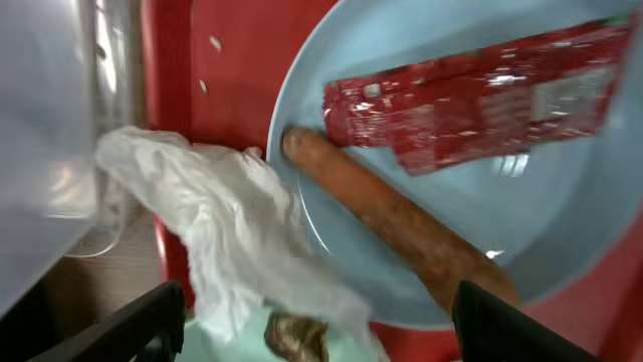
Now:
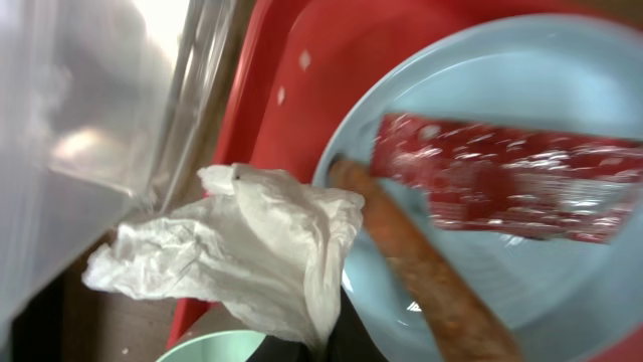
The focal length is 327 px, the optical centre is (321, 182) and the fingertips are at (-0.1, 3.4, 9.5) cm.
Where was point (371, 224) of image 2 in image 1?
[334, 190]
